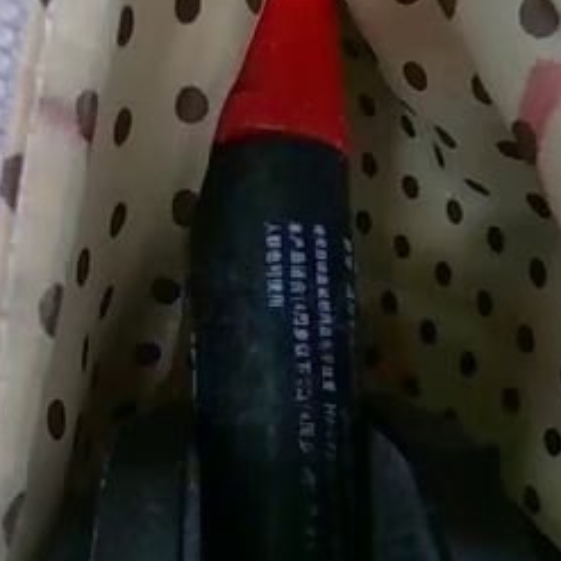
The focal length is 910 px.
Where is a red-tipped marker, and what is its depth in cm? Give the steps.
Position in the image: (278, 373)
Edges: (197, 414), (360, 413)
Apparent size = √((360 - 197)² + (414 - 413)²) = 163 px
Real size ≈ 1.5 cm
Distance from the camera = focal length · real size / apparent size = 910 · 1.5 / 163 = 8.4 cm
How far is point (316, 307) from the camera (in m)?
0.087
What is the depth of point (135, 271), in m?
0.096
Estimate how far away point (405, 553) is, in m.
0.071
